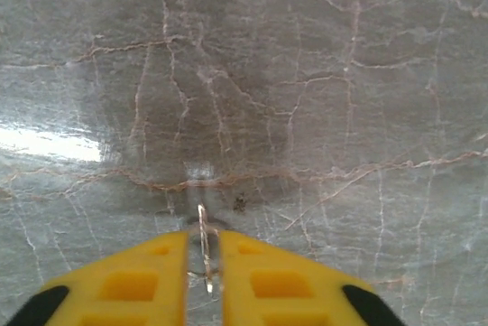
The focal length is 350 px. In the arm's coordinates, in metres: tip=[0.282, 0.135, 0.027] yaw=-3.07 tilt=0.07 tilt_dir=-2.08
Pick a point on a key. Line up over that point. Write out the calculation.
Key: pixel (202, 237)
Going straight down, the gripper lands at: (202, 216)
Gap right in the picture ~ -0.001 m
Gap up in the picture ~ -0.008 m
Picture right, in the arm's axes = (cos(yaw), sin(yaw)) = (cos(-3.07), sin(-3.07)) = (-0.997, -0.072)
Picture up, in the arm's axes = (-sin(yaw), cos(yaw)) = (0.072, -0.997)
Move = gap right * picture right + gap up * picture up = -0.001 * (-0.997, -0.072) + (-0.008) * (0.072, -0.997) = (0.000, 0.008) m
New position = tip + move = (0.282, 0.135) + (0.000, 0.008) = (0.282, 0.143) m
Length of the move = sqrt(0.000**2 + 0.008**2) = 0.008 m
Lined up already (within 0.02 m)? 0.008 < 0.02, so yes
